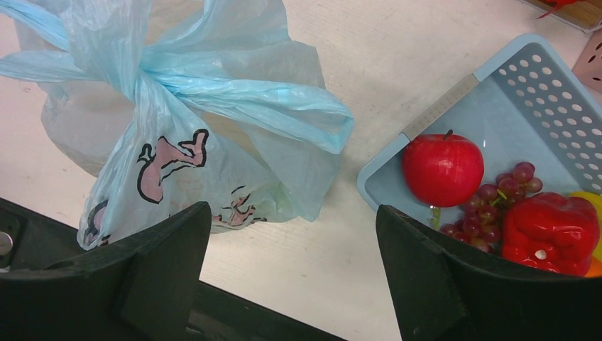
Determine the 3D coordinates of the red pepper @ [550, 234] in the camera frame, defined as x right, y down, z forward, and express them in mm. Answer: (224, 58, 271)
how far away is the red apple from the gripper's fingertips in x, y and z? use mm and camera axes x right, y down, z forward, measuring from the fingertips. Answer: (140, -28, 144)
